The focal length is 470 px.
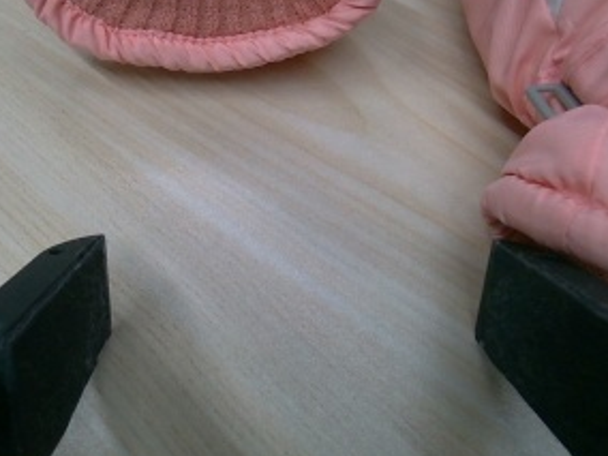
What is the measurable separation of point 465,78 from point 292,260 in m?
0.08

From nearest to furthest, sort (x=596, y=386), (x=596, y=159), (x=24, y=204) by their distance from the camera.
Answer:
1. (x=596, y=386)
2. (x=596, y=159)
3. (x=24, y=204)

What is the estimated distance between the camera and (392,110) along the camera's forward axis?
13.7cm

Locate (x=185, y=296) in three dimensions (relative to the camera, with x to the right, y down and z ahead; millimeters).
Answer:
(-27, 16, 104)

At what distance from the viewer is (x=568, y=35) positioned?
0.11m

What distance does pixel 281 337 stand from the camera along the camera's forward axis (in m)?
0.10

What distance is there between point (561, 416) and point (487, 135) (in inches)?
3.24

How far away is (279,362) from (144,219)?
0.05 m

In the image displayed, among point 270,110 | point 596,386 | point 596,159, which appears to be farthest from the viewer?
point 270,110

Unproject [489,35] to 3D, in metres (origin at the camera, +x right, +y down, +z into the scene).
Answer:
(0.049, -0.052, 0.131)

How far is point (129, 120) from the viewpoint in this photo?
4.97 inches

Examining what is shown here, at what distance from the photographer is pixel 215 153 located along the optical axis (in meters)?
0.12

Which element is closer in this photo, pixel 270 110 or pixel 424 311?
pixel 424 311

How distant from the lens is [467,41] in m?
0.15

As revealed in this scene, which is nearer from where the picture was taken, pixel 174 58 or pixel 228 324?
pixel 228 324

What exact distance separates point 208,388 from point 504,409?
0.199 ft

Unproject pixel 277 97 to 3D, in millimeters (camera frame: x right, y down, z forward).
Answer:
(-8, -38, 135)

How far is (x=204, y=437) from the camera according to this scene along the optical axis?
0.09 metres

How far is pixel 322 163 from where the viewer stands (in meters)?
0.12

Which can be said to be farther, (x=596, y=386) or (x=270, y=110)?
(x=270, y=110)

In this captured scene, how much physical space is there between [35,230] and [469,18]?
0.436 feet

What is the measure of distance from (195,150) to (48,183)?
0.130ft

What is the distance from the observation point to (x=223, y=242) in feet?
0.37
